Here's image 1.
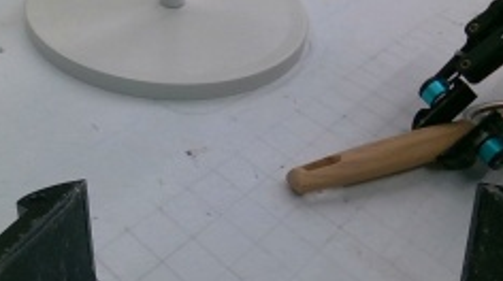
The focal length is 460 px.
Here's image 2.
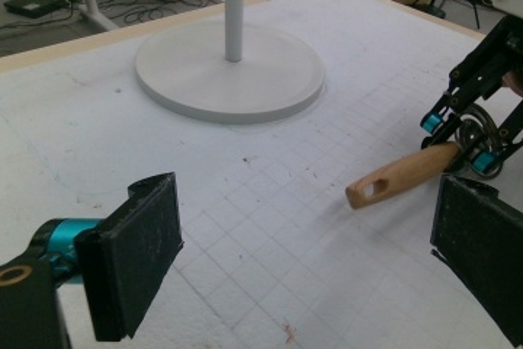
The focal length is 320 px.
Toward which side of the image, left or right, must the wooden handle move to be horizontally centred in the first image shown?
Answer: left
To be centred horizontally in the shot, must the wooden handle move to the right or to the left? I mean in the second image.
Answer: left
